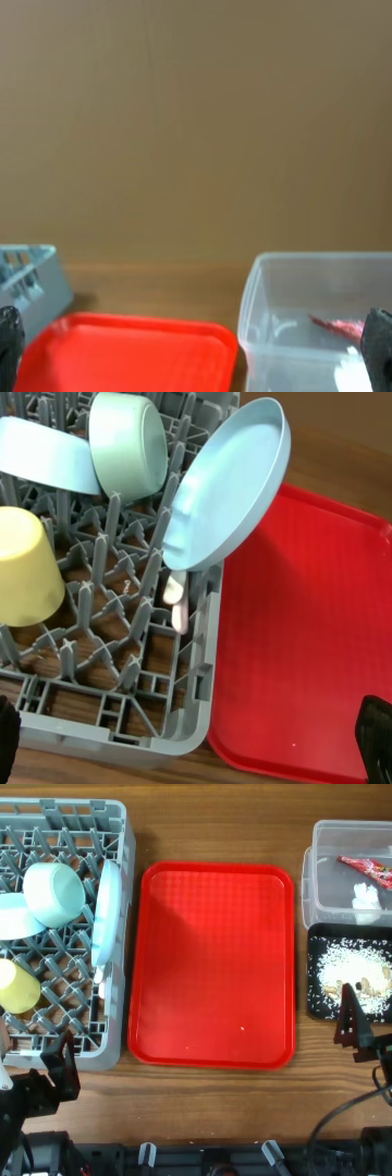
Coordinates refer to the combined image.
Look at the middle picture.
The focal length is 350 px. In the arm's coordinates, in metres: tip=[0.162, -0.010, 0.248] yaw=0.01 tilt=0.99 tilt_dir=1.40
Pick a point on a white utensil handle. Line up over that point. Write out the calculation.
White utensil handle: at (179, 604)
Spot straight below the gripper: (113, 759)
Error right in the image ≈ 0.050 m
Error up in the image ≈ 0.142 m
Image right, in the arm's axes = (cos(yaw), sin(yaw)) = (cos(0.01), sin(0.01)) = (1.000, 0.010)
Image up, in the arm's axes = (-sin(yaw), cos(yaw)) = (-0.010, 1.000)
Move = error right × image right + error up × image up = 0.050 × (1.000, 0.010) + 0.142 × (-0.010, 1.000) = (0.049, 0.142) m
New position = tip + move = (0.162, -0.010) + (0.049, 0.142) = (0.211, 0.132) m
Distance to move = √(0.049² + 0.142²) = 0.150 m
Lined up to begin with (within 0.02 m)? 0.150 ≥ 0.02, so no
